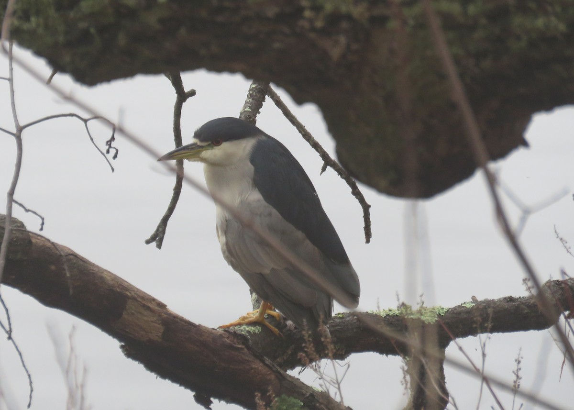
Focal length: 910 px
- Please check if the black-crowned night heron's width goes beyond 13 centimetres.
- yes
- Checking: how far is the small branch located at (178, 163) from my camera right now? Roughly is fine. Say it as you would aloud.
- one hundred eighty-nine centimetres
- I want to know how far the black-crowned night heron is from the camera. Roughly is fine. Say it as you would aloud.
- one hundred eighty-nine centimetres
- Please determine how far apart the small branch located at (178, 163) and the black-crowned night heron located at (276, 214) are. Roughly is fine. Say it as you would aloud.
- twenty-three centimetres
